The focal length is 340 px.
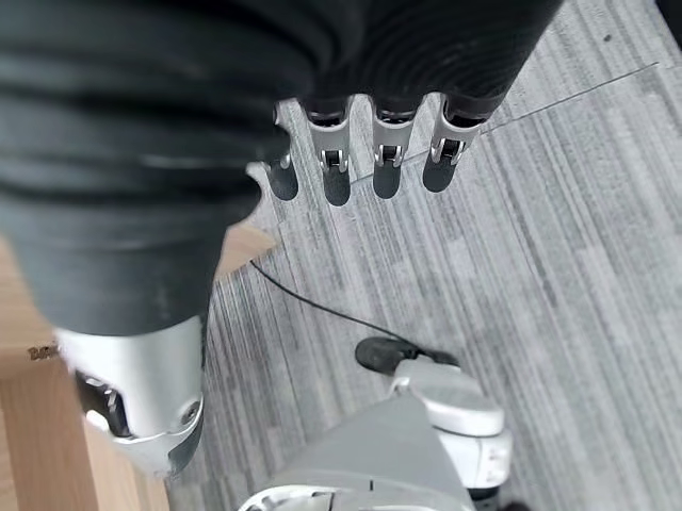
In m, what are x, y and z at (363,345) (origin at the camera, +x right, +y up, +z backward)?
(0.076, -0.141, -0.648)

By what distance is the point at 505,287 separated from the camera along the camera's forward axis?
23.26 inches

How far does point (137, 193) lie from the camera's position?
48 mm

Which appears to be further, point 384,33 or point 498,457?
point 498,457

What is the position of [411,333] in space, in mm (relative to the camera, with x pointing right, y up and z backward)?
(164, -116, -631)

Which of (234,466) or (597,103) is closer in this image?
(597,103)

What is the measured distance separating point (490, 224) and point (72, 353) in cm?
65.2

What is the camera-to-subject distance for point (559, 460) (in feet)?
1.775

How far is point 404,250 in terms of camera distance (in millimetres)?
651

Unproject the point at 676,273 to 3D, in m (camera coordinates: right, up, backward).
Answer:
(0.549, -0.002, -0.521)

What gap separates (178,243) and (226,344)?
2.414 feet

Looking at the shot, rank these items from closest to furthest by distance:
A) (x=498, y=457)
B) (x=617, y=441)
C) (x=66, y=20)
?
(x=66, y=20) < (x=498, y=457) < (x=617, y=441)

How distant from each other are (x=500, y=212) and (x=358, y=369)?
39.1 centimetres

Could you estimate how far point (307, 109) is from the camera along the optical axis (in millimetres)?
116

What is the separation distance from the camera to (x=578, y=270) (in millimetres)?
562

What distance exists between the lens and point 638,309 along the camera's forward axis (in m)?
0.531

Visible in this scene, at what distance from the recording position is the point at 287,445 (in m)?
0.682

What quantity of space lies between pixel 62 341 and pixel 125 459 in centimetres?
79.9

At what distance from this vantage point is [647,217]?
540 mm

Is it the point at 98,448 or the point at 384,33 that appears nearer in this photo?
the point at 384,33

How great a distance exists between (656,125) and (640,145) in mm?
42

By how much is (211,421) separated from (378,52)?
80.8 centimetres

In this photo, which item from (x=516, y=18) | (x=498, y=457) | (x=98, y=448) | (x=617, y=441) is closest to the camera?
(x=516, y=18)
